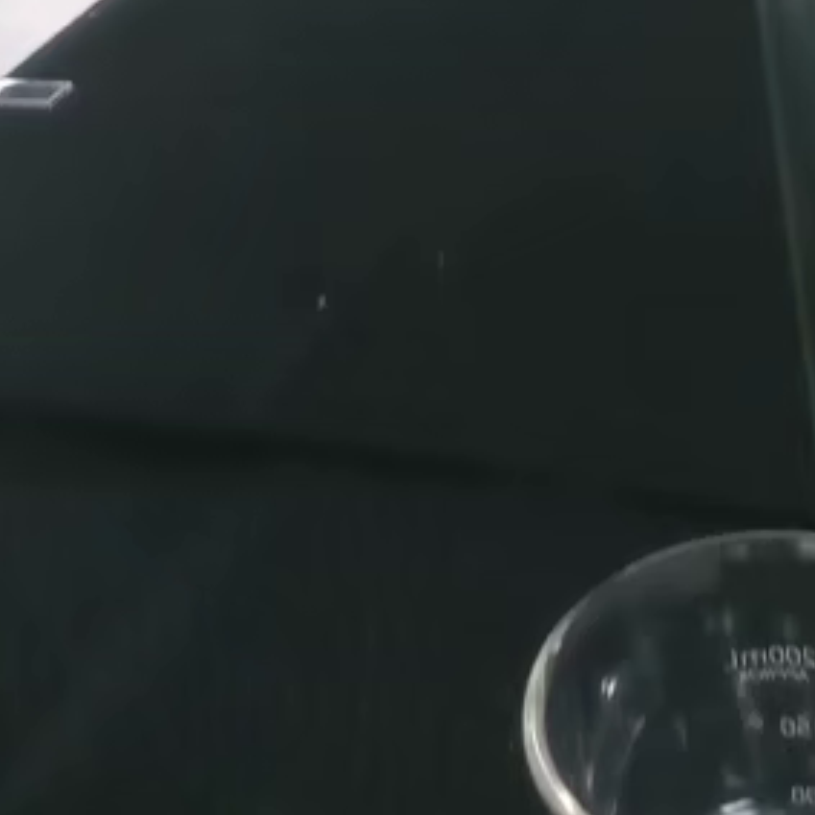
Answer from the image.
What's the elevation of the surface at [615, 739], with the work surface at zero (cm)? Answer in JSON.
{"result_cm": 7.8}
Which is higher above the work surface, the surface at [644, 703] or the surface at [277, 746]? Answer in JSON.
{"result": "surface at [644, 703]"}
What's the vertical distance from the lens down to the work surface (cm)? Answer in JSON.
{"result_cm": 28.9}
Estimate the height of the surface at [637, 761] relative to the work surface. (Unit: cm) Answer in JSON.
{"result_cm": 7.0}
